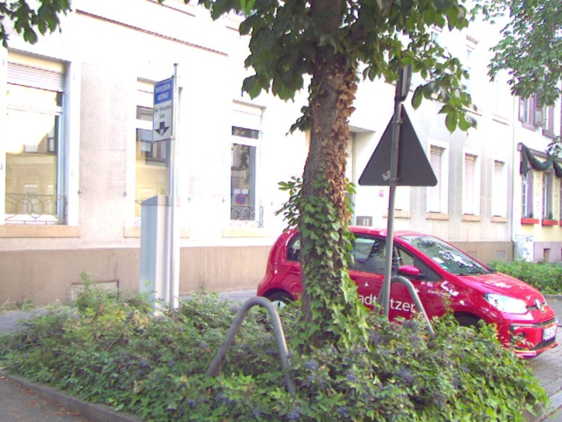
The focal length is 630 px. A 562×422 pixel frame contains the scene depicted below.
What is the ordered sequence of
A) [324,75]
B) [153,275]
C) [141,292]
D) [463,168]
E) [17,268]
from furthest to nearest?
[463,168] > [17,268] > [153,275] > [141,292] > [324,75]

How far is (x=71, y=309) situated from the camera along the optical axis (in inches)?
225

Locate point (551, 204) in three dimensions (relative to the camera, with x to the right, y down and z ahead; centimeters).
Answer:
(1125, -26, 2854)

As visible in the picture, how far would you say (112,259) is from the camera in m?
10.1

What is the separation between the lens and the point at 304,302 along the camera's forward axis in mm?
4716

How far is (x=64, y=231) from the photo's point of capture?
9404 millimetres

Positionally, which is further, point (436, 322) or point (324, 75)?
point (436, 322)

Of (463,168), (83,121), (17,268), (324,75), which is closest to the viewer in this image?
(324,75)

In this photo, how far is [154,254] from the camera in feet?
24.4

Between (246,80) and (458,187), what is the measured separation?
627 inches

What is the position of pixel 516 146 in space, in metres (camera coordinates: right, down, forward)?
(8.53, -2.29, 24.76)

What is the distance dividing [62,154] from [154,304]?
353cm

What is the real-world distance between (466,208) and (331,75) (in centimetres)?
1743

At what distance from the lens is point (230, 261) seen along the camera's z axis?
40.4 feet

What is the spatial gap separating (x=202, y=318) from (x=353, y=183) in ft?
7.55

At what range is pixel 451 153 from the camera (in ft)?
66.5

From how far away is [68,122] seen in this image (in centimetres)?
960

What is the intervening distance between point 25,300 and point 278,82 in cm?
575

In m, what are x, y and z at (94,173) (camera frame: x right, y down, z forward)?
(-3.00, -0.58, 9.87)

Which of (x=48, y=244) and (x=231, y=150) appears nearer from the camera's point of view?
(x=48, y=244)

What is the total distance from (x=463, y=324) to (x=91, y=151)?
6284mm

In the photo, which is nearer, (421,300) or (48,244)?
(421,300)

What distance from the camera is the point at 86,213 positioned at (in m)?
9.76
